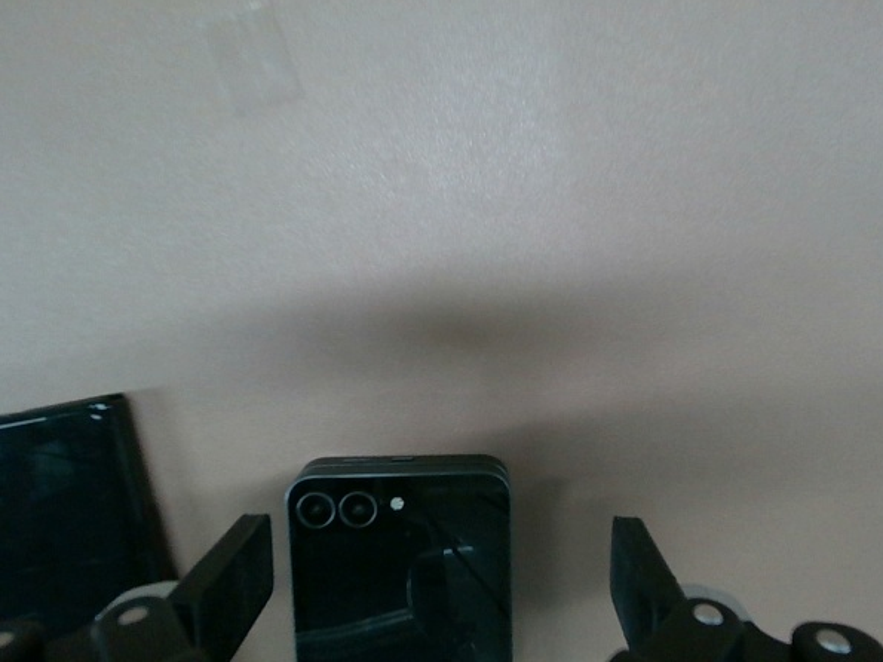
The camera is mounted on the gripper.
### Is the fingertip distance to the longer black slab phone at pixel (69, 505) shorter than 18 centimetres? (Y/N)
Y

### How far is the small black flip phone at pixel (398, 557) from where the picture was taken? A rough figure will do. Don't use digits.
Seventeen centimetres

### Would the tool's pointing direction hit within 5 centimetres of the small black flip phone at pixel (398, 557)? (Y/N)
Y

